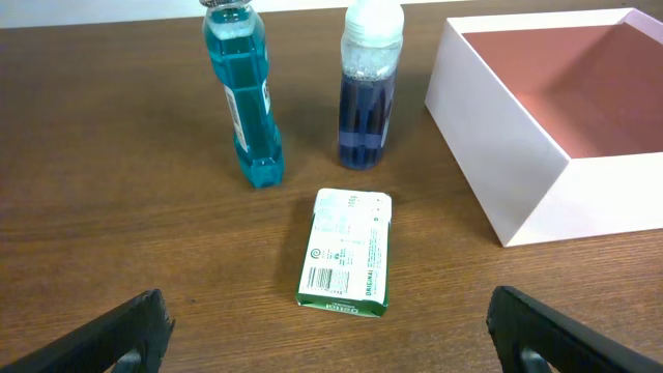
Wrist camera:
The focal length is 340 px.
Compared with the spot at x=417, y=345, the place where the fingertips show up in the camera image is higher.
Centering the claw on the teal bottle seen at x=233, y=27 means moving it 0.057 metres left and 0.070 metres up.
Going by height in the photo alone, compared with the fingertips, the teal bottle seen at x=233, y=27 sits higher.
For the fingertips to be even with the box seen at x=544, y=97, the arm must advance 0.320 metres.
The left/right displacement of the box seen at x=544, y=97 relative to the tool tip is 0.243 metres right.
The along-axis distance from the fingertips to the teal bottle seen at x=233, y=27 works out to 0.144 metres.
